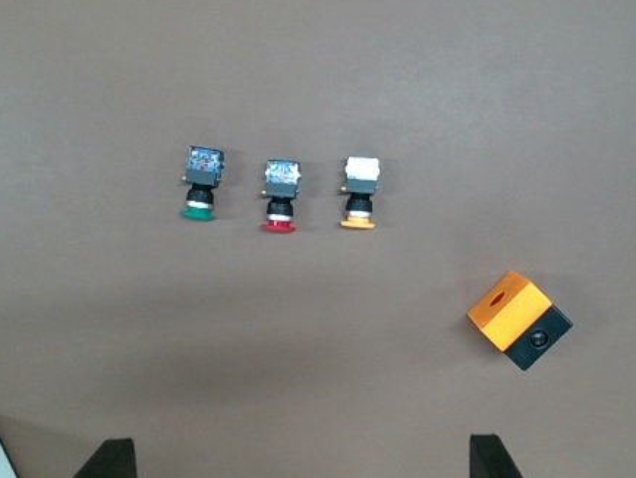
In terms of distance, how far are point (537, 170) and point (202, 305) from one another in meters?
0.414

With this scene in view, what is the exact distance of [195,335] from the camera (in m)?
0.674

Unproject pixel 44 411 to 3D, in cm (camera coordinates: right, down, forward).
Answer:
(-33.1, 20.9, 69.5)

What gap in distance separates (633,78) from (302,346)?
482 mm

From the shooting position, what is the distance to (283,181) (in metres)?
0.622

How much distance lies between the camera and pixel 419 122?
0.632 metres

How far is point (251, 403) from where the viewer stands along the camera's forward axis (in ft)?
2.232

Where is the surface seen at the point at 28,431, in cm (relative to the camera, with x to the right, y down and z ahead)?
(-35.2, 23.5, 69.9)

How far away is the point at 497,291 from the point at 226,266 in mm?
310

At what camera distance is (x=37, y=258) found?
675mm

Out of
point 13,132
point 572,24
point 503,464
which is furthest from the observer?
point 13,132

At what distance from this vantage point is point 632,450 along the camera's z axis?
661mm

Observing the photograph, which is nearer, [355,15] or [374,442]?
[355,15]

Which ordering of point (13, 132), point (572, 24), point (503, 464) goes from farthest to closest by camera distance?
point (13, 132)
point (572, 24)
point (503, 464)

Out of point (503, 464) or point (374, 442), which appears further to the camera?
point (374, 442)

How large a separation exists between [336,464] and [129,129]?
0.462 metres

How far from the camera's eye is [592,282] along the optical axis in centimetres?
64.0

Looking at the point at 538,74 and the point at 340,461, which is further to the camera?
the point at 340,461

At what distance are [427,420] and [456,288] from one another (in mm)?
163

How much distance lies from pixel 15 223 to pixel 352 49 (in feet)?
1.438

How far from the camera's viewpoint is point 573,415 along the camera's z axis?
2.164ft

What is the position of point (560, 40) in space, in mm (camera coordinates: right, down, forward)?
(268, -219, 613)

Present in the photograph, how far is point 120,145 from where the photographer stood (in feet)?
2.148
